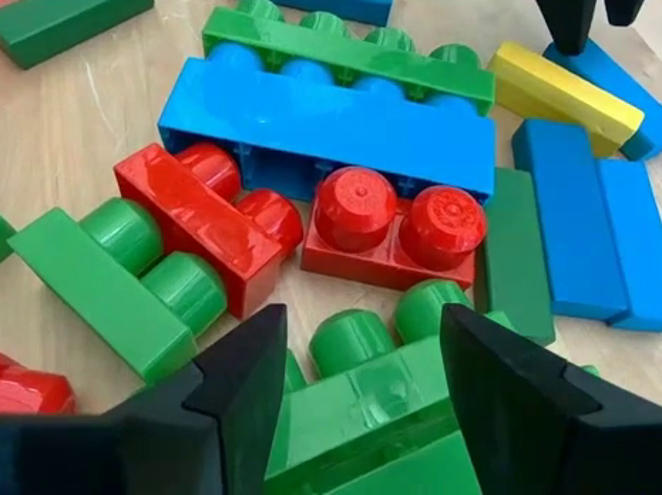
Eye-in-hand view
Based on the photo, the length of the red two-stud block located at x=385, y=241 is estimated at 0.057 m.
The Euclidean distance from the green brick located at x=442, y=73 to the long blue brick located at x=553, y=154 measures 0.061 m.
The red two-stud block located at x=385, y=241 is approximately 0.034 m in width.
